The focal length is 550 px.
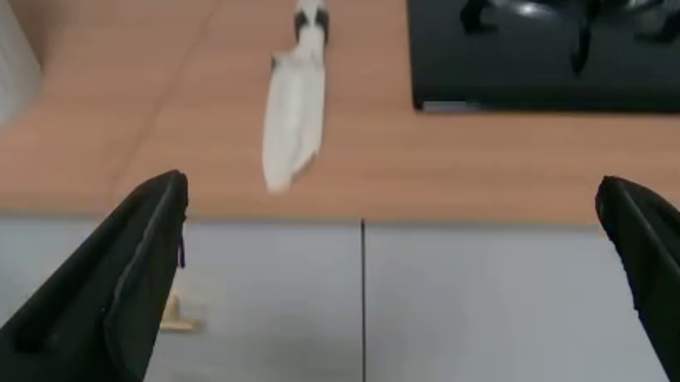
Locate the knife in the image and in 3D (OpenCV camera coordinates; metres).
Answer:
[296, 93], at (-0.030, -0.068, 0.381)

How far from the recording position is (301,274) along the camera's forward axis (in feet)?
1.210

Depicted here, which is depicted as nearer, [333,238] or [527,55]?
[333,238]

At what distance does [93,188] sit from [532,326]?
1.058 feet

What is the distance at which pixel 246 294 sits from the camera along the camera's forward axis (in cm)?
39.2

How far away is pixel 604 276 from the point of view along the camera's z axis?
35.0 centimetres

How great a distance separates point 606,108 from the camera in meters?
0.379

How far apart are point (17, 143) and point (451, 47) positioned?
33.1 cm

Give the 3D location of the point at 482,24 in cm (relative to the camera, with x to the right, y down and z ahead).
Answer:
(12.5, -14.6, 47.0)

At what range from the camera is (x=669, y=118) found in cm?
37.0

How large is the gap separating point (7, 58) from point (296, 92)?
0.213 m

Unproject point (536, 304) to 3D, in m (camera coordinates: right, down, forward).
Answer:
(0.141, 0.082, 0.379)

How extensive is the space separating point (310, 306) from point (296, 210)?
0.365 ft

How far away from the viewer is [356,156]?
0.350 metres

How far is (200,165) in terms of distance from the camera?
34.8 centimetres

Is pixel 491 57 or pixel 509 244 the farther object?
pixel 491 57

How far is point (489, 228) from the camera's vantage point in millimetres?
318

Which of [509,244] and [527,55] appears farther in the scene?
[527,55]
